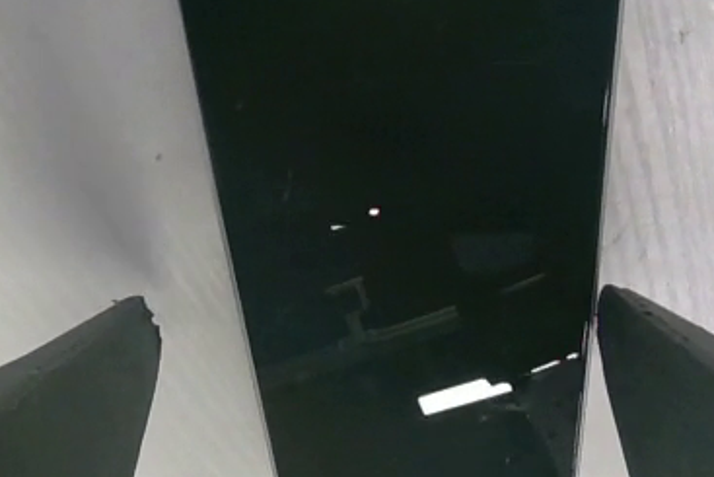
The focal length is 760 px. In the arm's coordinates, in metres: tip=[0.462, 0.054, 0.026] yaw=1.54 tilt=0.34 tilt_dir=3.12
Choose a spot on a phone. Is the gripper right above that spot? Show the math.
Phone: pixel (405, 34)
Spot straight below the gripper: (376, 295)
Offset right in the image ≈ 0.005 m
Offset up in the image ≈ 0.054 m
Image right, in the arm's axes = (cos(yaw), sin(yaw)) = (cos(1.54), sin(1.54)) = (0.031, 1.000)
Image up, in the arm's axes = (-sin(yaw), cos(yaw)) = (-1.000, 0.031)
Move = offset right · image right + offset up · image up = 0.005 · (0.031, 1.000) + 0.054 · (-1.000, 0.031) = (-0.054, 0.007) m
Goal = tip + move = (0.462, 0.054) + (-0.054, 0.007) = (0.408, 0.061) m
Distance to move = √((-0.054)² + 0.007²) = 0.054 m
Lined up (within 0.02 m)? 0.054 ≥ 0.02, so no
